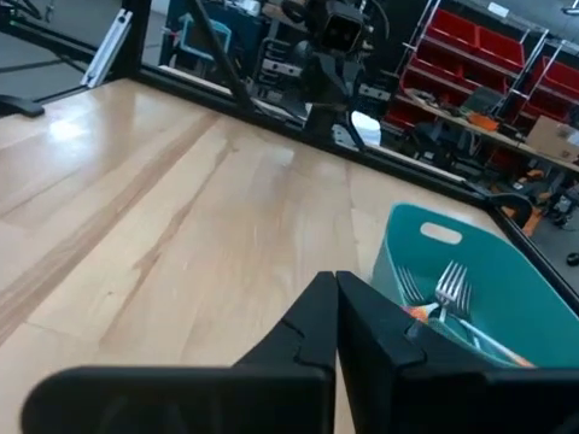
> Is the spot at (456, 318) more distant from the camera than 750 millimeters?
no
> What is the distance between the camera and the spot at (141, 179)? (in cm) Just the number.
42.1
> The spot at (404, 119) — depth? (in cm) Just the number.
371.0
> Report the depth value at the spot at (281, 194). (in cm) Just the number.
50.9
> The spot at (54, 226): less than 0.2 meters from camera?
no
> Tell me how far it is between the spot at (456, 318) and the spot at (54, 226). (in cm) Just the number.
37.2
